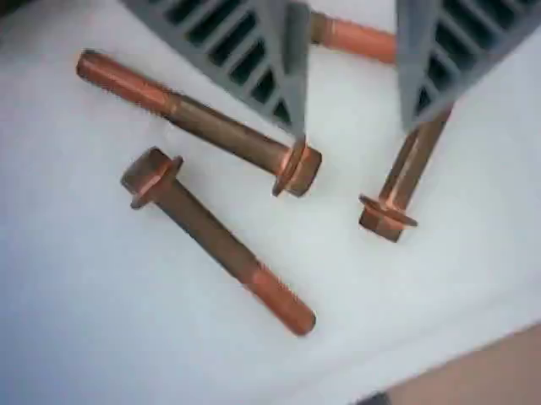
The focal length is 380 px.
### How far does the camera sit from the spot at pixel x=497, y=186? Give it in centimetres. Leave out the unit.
22.1

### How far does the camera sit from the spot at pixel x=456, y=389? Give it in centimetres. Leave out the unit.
22.8

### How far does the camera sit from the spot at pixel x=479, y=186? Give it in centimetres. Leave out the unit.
22.2

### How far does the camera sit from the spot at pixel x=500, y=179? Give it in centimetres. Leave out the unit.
22.1

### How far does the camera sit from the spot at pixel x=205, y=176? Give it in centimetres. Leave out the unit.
23.0

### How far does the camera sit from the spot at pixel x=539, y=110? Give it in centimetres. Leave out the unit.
21.9

